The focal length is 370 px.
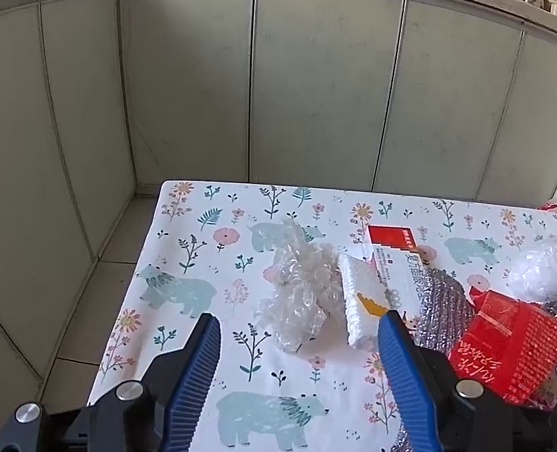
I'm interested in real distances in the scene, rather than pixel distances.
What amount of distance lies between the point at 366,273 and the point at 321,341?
5.8 centimetres

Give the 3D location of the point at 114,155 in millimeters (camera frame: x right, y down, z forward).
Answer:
(-469, -199, 956)

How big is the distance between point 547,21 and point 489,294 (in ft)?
3.578

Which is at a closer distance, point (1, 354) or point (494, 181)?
point (1, 354)

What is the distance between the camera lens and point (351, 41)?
873 millimetres

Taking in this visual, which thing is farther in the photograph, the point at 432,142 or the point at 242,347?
the point at 432,142

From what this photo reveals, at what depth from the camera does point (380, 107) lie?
38.92 inches

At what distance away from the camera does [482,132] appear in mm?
1017

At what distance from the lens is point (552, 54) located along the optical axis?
32.39 inches

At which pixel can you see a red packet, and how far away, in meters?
(505, 353), 0.174 meters

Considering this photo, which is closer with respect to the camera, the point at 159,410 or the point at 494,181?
the point at 159,410

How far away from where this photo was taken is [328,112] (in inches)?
39.50

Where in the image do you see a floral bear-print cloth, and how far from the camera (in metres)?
[256, 419], 0.195 metres

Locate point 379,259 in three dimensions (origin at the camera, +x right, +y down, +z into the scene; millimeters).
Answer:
(79, 26, 277)

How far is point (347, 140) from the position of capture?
1056mm

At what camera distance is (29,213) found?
1.854ft

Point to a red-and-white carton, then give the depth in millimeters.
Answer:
(393, 255), 280 millimeters

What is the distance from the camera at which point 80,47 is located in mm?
664

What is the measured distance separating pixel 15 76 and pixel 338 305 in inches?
24.48

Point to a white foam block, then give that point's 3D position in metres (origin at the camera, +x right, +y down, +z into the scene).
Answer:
(360, 300), at (0.051, 0.047, 0.222)

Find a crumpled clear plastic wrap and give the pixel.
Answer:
(298,300)

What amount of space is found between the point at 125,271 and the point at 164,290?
2.366ft
